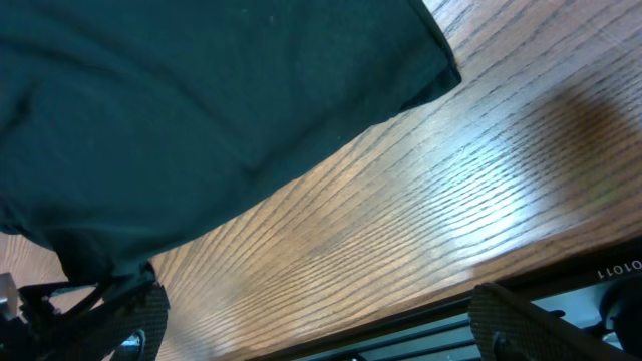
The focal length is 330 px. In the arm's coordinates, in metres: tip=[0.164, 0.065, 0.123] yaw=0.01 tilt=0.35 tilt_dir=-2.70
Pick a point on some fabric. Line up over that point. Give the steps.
Fabric: pixel (179, 101)
Spot straight below the gripper: (388, 124)
Gap right in the picture ≈ -0.159 m
Gap up in the picture ≈ -0.004 m
Picture right, in the arm's axes = (cos(yaw), sin(yaw)) = (cos(0.01), sin(0.01)) = (1.000, 0.010)
Picture up, in the arm's axes = (-sin(yaw), cos(yaw)) = (-0.010, 1.000)
Move = gap right × picture right + gap up × picture up = -0.159 × (1.000, 0.010) + (-0.004) × (-0.010, 1.000) = (-0.159, -0.006) m
Goal = tip + move = (0.164, 0.065) + (-0.159, -0.006) = (0.005, 0.059) m
Length of the move = √((-0.159)² + (-0.006)²) = 0.159 m
Lined up before moving (within 0.02 m)? 0.159 ≥ 0.02, so no
